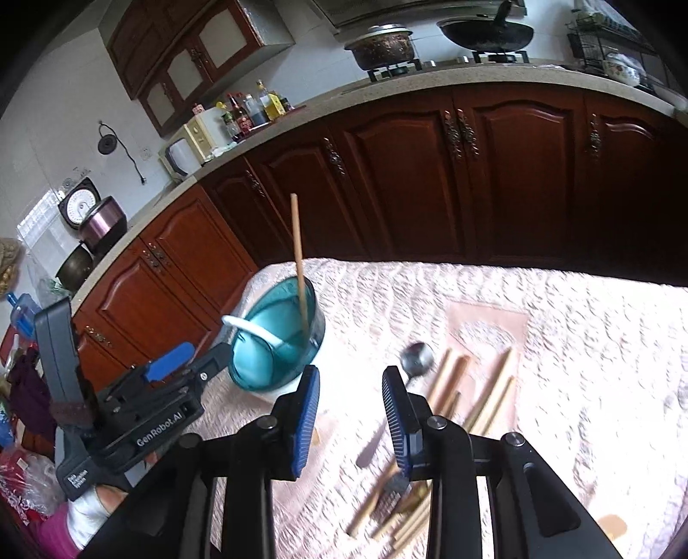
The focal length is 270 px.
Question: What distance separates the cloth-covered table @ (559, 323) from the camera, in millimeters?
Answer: About 226 millimeters.

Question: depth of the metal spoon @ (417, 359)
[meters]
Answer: About 0.305 meters.

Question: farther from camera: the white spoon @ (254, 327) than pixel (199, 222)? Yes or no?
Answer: No.

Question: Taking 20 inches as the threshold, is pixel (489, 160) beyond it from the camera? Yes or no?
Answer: Yes.

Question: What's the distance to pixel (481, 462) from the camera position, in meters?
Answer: About 0.064 meters.

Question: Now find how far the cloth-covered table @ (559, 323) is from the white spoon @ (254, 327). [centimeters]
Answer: About 34.9 centimeters.

